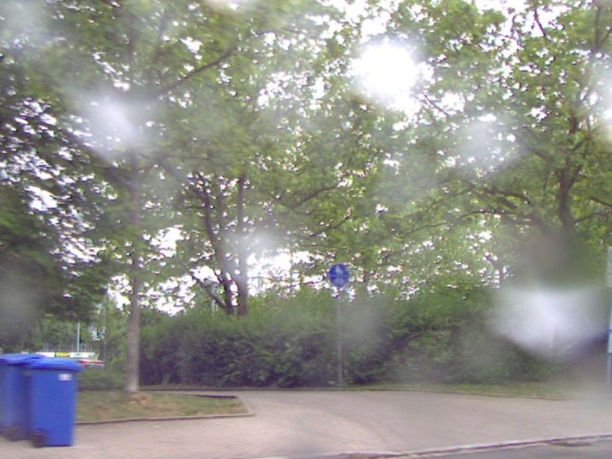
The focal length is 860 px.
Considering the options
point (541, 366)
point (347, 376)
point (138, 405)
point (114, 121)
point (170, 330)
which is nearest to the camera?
point (138, 405)

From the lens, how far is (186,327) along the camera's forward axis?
2551cm

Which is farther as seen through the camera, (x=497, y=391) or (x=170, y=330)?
(x=170, y=330)

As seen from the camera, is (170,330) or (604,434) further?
(170,330)

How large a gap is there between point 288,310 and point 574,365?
7.75 meters

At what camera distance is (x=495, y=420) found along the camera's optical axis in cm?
1439

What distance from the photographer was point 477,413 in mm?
14734

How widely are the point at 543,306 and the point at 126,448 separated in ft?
50.5

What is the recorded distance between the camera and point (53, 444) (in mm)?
10045

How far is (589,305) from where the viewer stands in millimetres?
24044

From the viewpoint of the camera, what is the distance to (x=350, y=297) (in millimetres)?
21366

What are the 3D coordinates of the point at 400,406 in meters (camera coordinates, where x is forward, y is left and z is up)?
(15.29, -1.64, -3.00)

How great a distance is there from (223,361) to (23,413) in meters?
13.7

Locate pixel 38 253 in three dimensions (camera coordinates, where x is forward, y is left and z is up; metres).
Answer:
(13.62, 4.37, -0.35)

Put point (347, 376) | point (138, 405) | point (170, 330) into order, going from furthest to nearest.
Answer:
point (170, 330) → point (347, 376) → point (138, 405)

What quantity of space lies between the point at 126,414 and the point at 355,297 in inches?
376

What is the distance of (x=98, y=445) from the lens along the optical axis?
10.1 m

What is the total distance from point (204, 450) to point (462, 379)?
441 inches

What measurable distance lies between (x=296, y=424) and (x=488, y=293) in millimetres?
10946

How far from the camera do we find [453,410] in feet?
49.7

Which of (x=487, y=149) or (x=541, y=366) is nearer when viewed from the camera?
(x=487, y=149)

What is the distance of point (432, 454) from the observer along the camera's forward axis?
35.8 ft

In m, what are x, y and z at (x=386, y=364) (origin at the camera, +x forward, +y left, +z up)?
(21.33, -1.95, -3.18)
